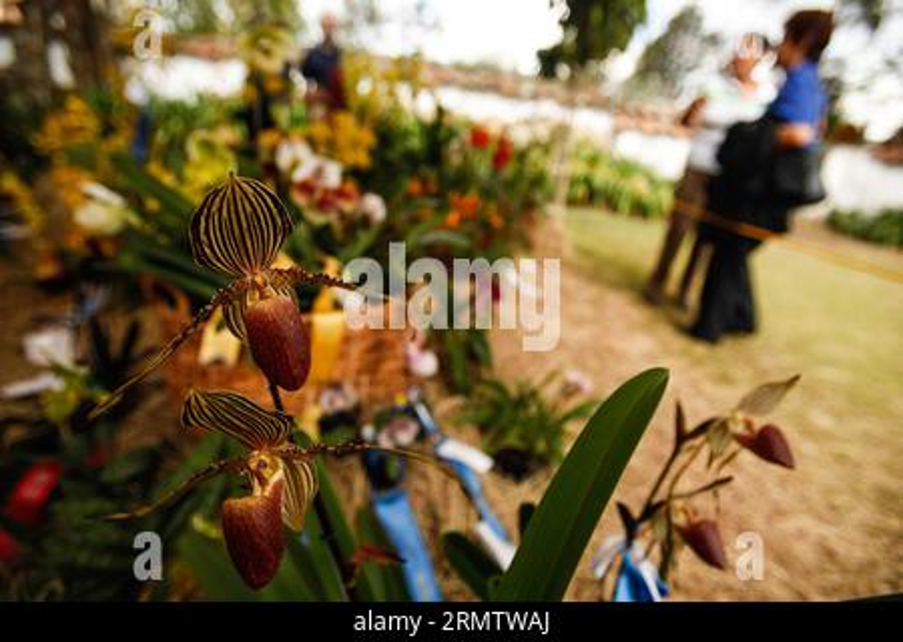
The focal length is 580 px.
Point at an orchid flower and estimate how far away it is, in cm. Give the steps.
Position in the image: (263, 472)
Edges: (227, 392), (275, 572)
Span in the image = √((275 − 227)² + (572 − 392)²) = 186 px
Real span ≈ 9.7 cm
Depth = focal length × real span / span in the image = 580 × 9.7 / 186 = 30.2 cm
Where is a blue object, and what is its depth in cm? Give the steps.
Position in the image: (462, 472)
Edges: (414, 402), (506, 540)
Span in the image = √((506 − 414)² + (540 − 402)²) = 166 px
Real span ≈ 18.3 cm
Depth = focal length × real span / span in the image = 580 × 18.3 / 166 = 63.9 cm
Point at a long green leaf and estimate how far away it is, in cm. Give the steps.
Position in the image: (580, 492)
Edges: (512, 600), (653, 370)
Span in the image = √((653 − 512)² + (600 − 370)²) = 270 px
Real span ≈ 17.0 cm
Depth = focal length × real span / span in the image = 580 × 17.0 / 270 = 36.5 cm
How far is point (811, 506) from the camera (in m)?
0.71
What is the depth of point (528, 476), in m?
0.74
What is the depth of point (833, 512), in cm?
70.4
